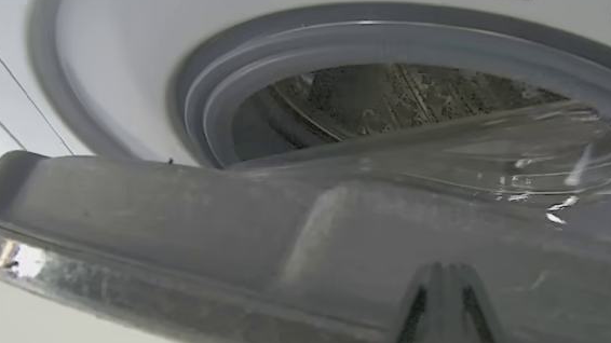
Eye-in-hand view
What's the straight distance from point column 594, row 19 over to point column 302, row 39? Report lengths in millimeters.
118 millimeters or so.
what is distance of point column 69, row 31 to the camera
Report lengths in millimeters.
It's roughly 282 millimeters from the lens.
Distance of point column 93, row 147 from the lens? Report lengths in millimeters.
Roughly 389 millimeters.
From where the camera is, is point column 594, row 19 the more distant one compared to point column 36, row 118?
No
